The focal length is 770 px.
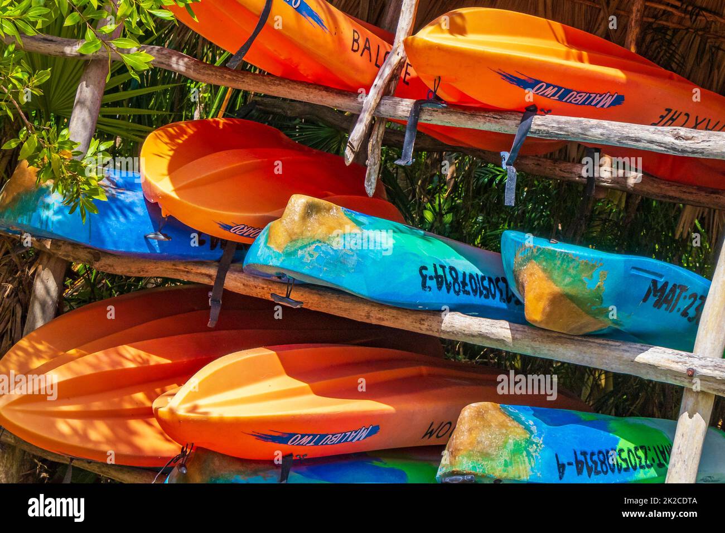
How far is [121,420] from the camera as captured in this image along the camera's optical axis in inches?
140

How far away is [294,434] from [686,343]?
1618mm

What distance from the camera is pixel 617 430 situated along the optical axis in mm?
3158

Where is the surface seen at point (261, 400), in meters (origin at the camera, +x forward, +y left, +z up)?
(3.13, 0.41, -0.55)

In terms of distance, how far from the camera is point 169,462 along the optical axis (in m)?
3.48

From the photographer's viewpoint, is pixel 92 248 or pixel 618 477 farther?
pixel 92 248

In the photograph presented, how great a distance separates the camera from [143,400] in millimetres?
3576

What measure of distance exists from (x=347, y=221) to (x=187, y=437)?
108 centimetres

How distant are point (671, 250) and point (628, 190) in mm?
1055

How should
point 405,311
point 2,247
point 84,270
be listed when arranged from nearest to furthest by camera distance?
1. point 405,311
2. point 2,247
3. point 84,270

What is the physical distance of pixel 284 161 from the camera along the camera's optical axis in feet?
12.5

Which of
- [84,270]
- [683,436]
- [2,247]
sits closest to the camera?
[683,436]

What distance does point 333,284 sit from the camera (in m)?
3.16

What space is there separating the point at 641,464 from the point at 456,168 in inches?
122

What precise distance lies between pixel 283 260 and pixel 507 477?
120 cm

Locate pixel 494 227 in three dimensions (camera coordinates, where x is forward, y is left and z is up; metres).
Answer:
(5.70, -0.99, 0.29)

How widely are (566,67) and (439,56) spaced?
0.53 m

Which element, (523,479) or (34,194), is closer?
(523,479)

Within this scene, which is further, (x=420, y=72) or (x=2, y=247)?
(x=2, y=247)

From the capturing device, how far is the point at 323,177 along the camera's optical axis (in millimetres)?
3869

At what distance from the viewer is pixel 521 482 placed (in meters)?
2.86

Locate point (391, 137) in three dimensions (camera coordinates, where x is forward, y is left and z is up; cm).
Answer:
(464, -18, 78)

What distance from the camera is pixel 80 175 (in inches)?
116
